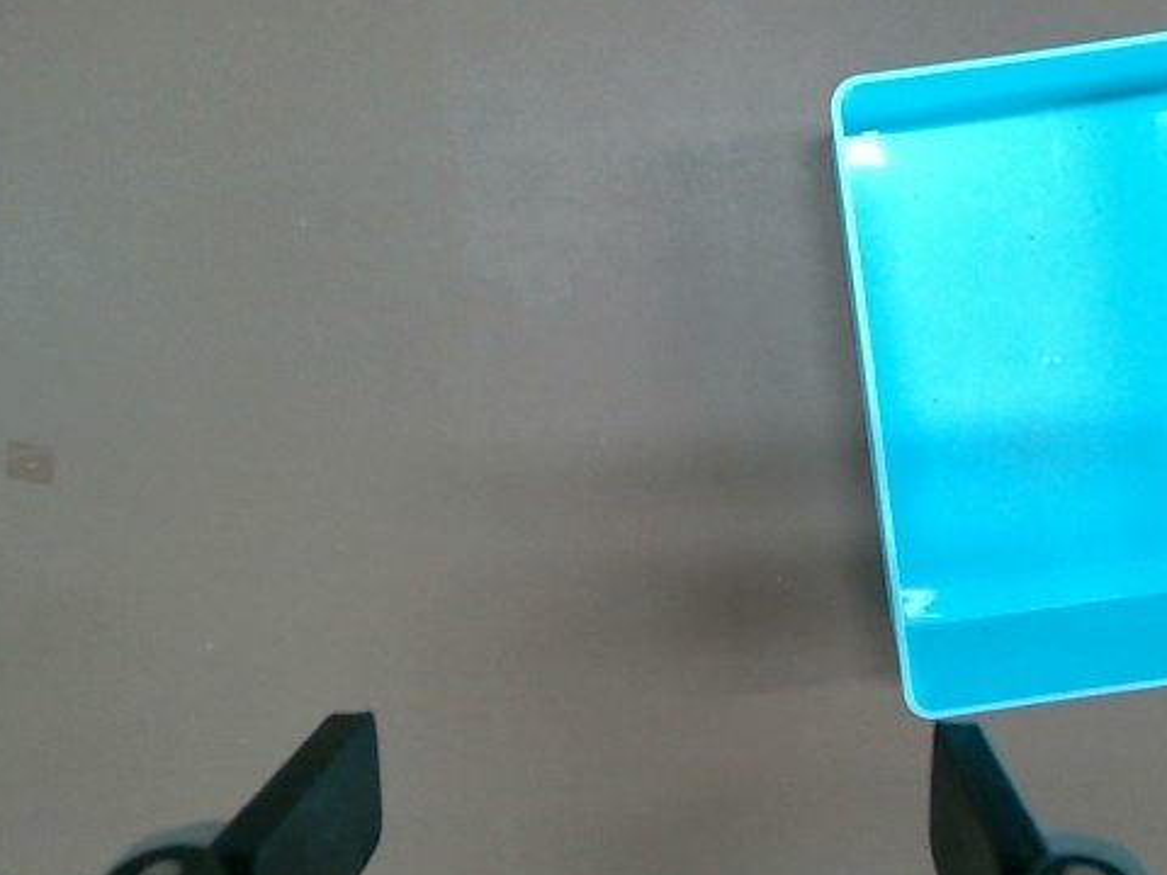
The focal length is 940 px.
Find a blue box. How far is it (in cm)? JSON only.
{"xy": [1100, 234], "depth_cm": 54.0}
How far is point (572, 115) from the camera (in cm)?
53.6
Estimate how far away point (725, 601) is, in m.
0.574
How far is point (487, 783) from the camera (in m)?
0.592
